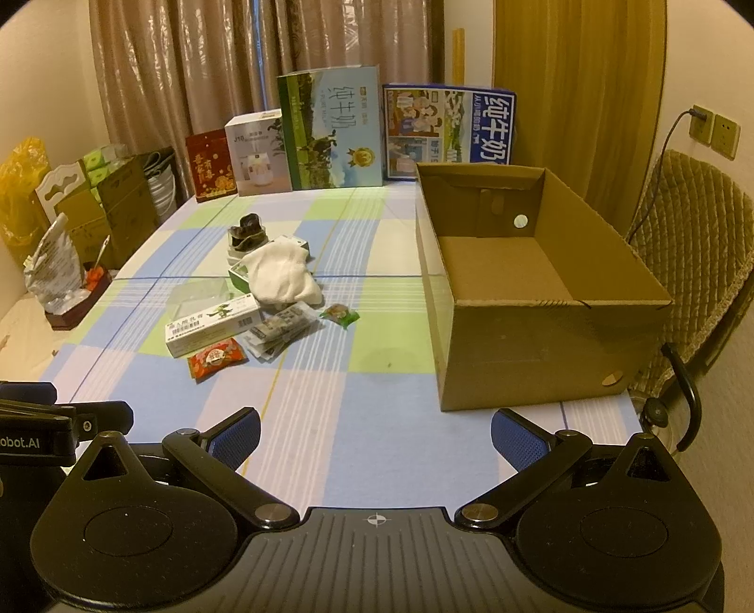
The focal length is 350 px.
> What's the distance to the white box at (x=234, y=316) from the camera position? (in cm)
40.1 cm
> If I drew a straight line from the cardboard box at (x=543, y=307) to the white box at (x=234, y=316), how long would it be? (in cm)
33.5 cm
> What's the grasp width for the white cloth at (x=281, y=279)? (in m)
0.079 m
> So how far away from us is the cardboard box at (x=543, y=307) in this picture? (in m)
0.233 m
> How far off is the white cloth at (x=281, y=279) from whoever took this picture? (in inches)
16.5 in
